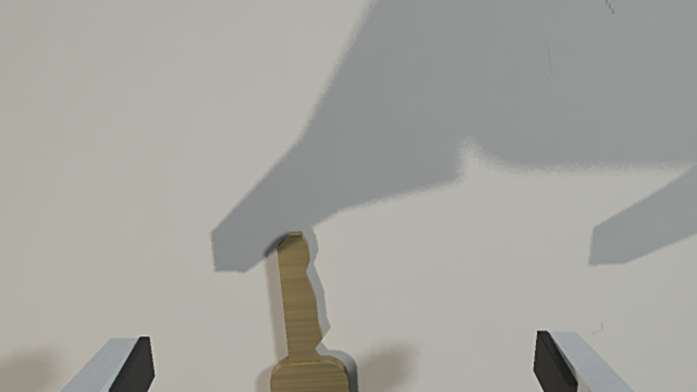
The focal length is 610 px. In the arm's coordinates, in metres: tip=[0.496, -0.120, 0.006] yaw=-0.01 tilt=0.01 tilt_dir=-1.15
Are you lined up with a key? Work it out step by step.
Key: at (303, 328)
Where the gripper would land: (343, 296)
Gap right in the picture ≈ -0.010 m
Gap up in the picture ≈ -0.006 m
Picture right, in the arm's axes = (cos(yaw), sin(yaw)) = (cos(-0.01), sin(-0.01)) = (1.000, -0.010)
Picture up, in the arm's axes = (-sin(yaw), cos(yaw)) = (0.010, 1.000)
Move = gap right × picture right + gap up × picture up = -0.010 × (1.000, -0.010) + (-0.006) × (0.010, 1.000) = (-0.010, -0.006) m
Goal = tip + move = (0.496, -0.120) + (-0.010, -0.006) = (0.486, -0.126) m
Length of the move = √((-0.010)² + (-0.006)²) = 0.012 m
Lined up (within 0.02 m)? 0.012 < 0.02, so yes
